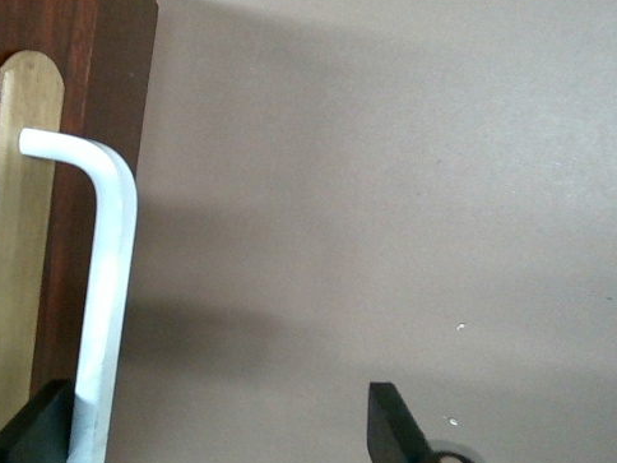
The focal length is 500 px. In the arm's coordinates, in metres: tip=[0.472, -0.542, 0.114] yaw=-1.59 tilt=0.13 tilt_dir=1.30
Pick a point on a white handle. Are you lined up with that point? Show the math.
White handle: pixel (103, 293)
Going straight down, the gripper lands at: (264, 316)
Error right in the image ~ -0.027 m
Error up in the image ~ 0.044 m
Image right, in the arm's axes = (cos(yaw), sin(yaw)) = (cos(-1.59), sin(-1.59)) = (-0.019, -1.000)
Image up, in the arm's axes = (-sin(yaw), cos(yaw)) = (1.000, -0.019)
Move = error right * image right + error up * image up = -0.027 * (-0.019, -1.000) + 0.044 * (1.000, -0.019) = (0.045, 0.026) m
Goal = tip + move = (0.472, -0.542) + (0.045, 0.026) = (0.517, -0.516) m
Length of the move = sqrt(0.045**2 + 0.026**2) = 0.052 m
Lined up (within 0.02 m)? 0.052 >= 0.02, so no
